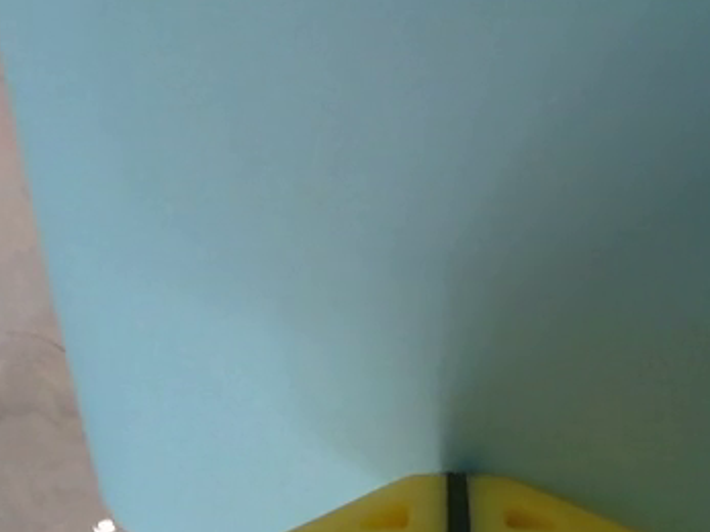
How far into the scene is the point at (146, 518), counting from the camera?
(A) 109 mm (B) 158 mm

B

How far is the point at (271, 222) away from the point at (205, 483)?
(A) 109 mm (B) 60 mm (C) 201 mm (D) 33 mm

B

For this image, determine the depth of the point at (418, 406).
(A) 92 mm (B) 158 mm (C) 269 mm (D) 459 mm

A

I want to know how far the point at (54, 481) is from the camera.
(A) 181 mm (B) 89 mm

A

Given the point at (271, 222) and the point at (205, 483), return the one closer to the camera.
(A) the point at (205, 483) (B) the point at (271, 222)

B

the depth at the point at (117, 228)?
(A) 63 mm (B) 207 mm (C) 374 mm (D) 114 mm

D

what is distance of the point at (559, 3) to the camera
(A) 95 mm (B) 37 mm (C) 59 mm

C

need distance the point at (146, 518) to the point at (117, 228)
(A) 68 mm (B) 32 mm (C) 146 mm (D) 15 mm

A

